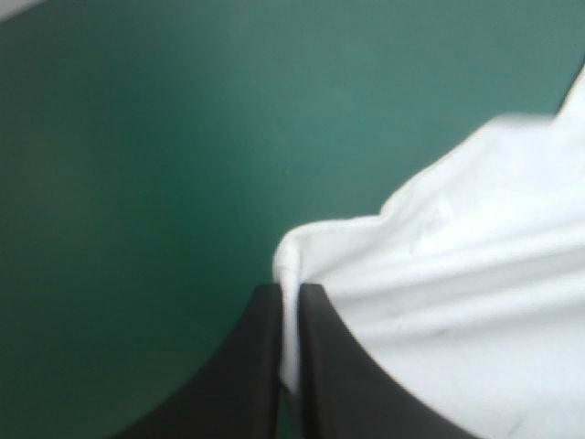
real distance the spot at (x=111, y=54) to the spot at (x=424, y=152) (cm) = 22.6
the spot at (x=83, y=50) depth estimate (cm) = 32.4
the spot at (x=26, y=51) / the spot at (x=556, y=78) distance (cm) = 36.1
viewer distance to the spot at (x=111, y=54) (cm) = 32.1
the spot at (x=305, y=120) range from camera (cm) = 30.1
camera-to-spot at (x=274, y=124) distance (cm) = 30.3
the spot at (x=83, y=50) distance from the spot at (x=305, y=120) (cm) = 16.7
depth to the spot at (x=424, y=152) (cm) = 29.0
